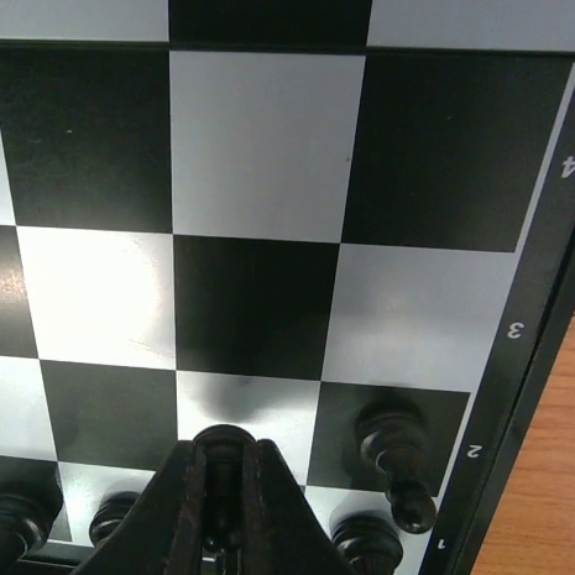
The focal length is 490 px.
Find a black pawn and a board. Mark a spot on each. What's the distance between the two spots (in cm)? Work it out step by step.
Black pawn: pixel (390, 433), depth: about 10.2 cm
Board: pixel (129, 225), depth: about 9.3 cm
Gap in the image plane: about 6.8 cm
Depth gap = 10.2 - 9.3 = 0.9 cm
Straight-line distance = sqrt(gap in the image plane^2 + depth gap^2) = sqrt(6.8^2 + 0.9^2) = 6.9 cm
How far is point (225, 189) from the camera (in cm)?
8.8
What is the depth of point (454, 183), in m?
0.083
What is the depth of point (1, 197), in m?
0.093
